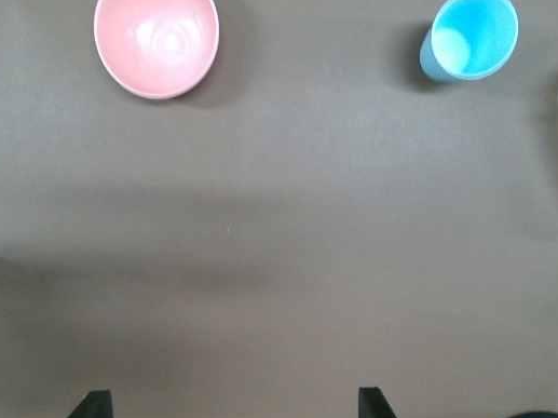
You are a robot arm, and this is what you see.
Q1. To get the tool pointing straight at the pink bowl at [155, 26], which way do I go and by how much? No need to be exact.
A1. left by 11 cm, then up by 27 cm

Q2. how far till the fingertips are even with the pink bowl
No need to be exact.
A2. 34 cm

